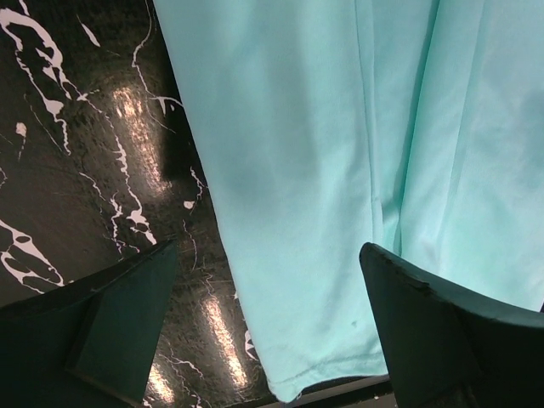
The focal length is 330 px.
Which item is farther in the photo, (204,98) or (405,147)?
(405,147)

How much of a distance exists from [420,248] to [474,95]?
0.095m

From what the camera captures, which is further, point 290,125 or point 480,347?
point 290,125

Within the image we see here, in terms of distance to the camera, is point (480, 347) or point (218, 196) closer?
point (480, 347)

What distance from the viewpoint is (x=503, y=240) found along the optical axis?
8.79 inches

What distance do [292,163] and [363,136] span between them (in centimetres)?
4.2

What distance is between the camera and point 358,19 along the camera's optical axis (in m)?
0.159

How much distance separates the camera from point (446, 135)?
185 mm

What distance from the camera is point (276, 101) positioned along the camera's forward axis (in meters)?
0.171

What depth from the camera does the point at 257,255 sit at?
0.680 feet

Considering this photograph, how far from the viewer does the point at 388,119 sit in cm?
18.3

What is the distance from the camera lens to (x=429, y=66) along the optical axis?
0.564 feet

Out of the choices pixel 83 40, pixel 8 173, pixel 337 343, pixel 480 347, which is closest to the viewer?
pixel 480 347

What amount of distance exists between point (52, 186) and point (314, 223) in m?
0.149

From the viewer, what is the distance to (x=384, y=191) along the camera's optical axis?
19.9 centimetres

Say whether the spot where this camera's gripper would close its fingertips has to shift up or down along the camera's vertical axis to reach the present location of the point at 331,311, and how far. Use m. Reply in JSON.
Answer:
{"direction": "down", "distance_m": 0.055}

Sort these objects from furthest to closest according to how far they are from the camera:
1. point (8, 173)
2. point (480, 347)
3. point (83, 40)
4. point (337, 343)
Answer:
1. point (337, 343)
2. point (8, 173)
3. point (83, 40)
4. point (480, 347)

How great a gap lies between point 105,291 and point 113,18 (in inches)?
5.00

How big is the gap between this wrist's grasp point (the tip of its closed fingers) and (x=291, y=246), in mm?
59

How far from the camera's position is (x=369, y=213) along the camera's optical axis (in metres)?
0.202

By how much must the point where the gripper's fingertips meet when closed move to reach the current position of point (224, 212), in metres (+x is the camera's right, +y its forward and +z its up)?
(-0.026, 0.044, 0.016)

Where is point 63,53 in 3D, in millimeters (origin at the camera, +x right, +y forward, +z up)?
(-97, 151, 71)

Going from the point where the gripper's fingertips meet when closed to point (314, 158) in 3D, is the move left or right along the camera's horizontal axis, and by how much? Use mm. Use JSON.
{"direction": "right", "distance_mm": 24}

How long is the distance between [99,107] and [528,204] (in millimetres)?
260

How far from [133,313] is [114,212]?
4.10 inches

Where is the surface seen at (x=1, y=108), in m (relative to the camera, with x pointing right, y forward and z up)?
(-0.131, 0.158, 0.048)

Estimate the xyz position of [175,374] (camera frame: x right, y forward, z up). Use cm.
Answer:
(-7.7, 25.9, -13.2)
